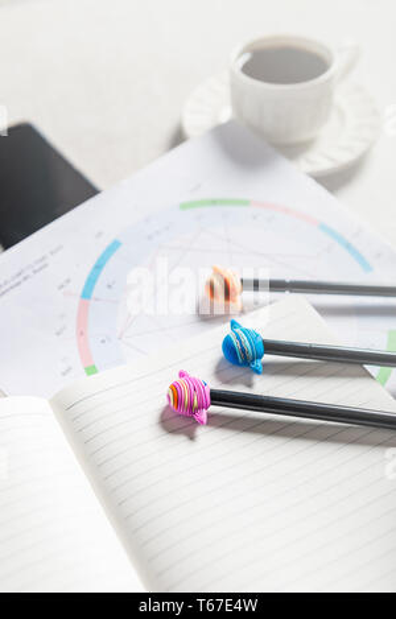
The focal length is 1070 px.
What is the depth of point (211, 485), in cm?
62.2
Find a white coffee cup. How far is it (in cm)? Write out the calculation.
Position in the image: (287, 85)
Endpoints: (232, 110), (358, 53)
Size in pixels = √((358 − 232)² + (110 − 53)²) = 138 px
True size ≈ 10.3 cm
Depth = focal length × true size ÷ size in pixels = 1070 × 10.3 ÷ 138 = 79.9 cm
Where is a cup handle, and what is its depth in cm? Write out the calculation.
Position in the image: (346, 58)
Endpoints: (338, 81), (353, 41)
Size in pixels = √((353 − 338)² + (81 − 41)²) = 43 px
True size ≈ 3.2 cm
Depth = focal length × true size ÷ size in pixels = 1070 × 3.2 ÷ 43 = 79.6 cm
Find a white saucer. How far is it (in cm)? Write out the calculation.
Position in the image: (314, 155)
Endpoints: (185, 107), (378, 136)
Size in pixels = √((378 − 185)² + (136 − 107)²) = 195 px
True size ≈ 15.0 cm
Depth = focal length × true size ÷ size in pixels = 1070 × 15.0 ÷ 195 = 82.3 cm
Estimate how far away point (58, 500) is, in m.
0.617
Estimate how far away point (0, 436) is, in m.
0.635
